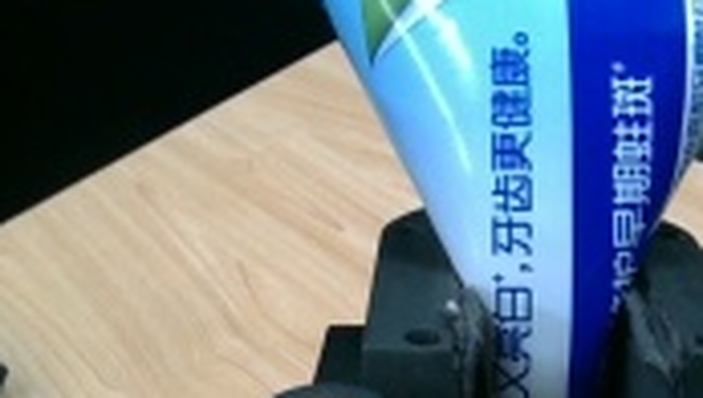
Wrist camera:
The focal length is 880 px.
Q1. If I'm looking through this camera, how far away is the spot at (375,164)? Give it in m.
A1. 0.562m

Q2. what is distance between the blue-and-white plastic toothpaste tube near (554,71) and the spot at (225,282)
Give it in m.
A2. 0.441m

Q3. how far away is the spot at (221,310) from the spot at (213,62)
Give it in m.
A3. 0.464m

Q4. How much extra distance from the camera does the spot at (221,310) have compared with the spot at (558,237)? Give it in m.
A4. 0.404m

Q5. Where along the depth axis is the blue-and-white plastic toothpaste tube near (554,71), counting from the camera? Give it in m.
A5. 0.076m

